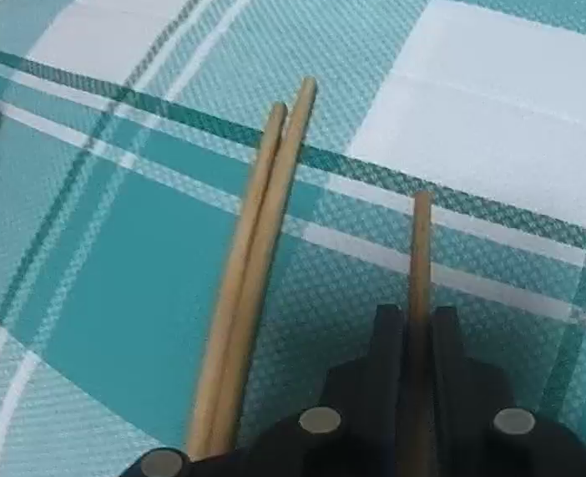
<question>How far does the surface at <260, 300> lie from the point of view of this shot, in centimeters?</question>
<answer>about 14.1 cm</answer>
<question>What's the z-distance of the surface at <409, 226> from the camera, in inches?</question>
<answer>about 5.5 in</answer>
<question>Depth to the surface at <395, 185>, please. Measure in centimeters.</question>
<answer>about 14.6 cm</answer>
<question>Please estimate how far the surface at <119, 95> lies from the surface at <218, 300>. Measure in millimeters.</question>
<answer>about 95 mm</answer>
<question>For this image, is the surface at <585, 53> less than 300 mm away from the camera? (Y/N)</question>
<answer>Y</answer>
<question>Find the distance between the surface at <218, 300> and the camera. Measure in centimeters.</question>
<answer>about 14.2 cm</answer>
